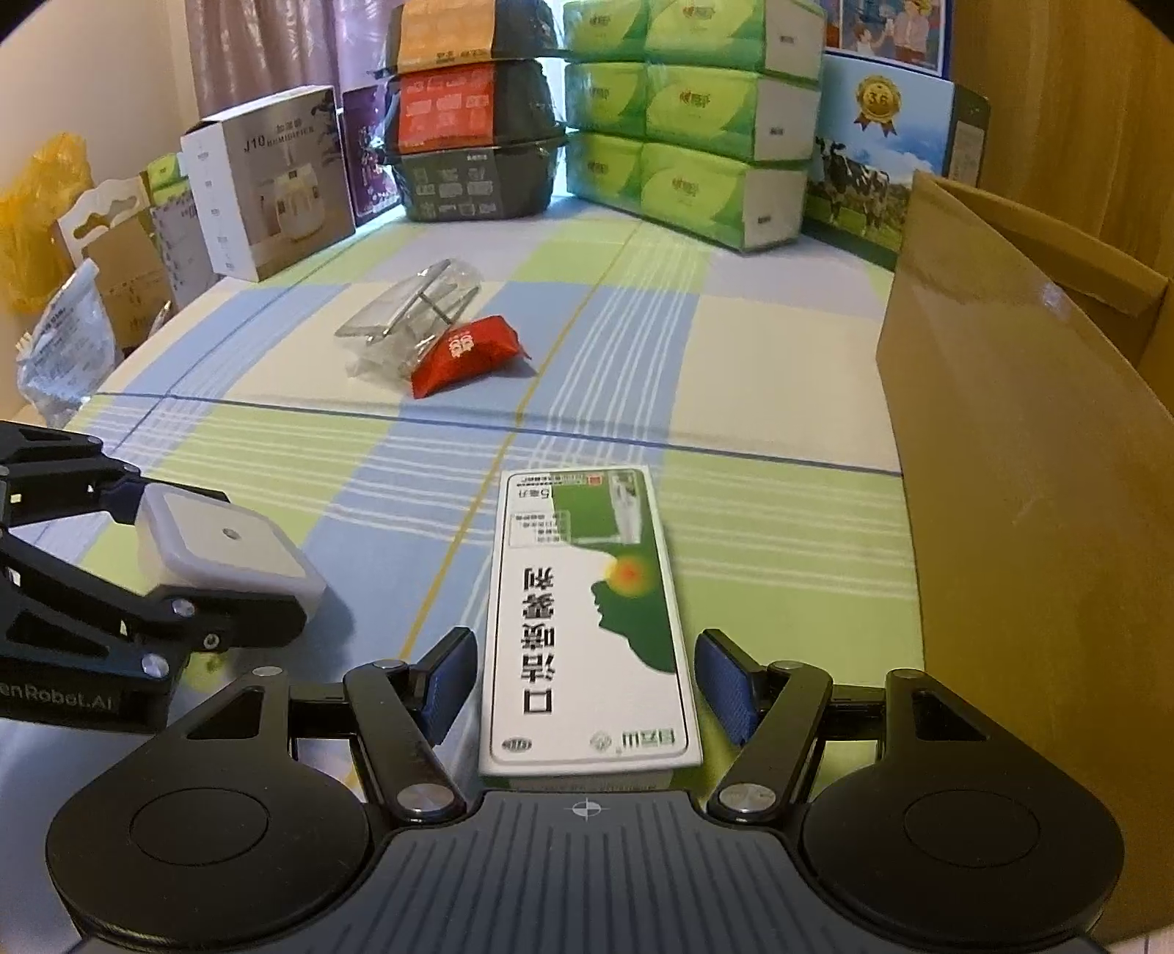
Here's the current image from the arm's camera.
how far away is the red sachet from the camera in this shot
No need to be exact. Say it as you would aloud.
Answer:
Eleven inches.
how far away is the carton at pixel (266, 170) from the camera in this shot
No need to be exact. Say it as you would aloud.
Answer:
Fifteen inches.
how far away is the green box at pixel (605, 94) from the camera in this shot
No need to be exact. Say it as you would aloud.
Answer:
Seventeen inches.
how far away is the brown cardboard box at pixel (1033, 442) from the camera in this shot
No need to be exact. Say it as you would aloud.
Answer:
Four inches.
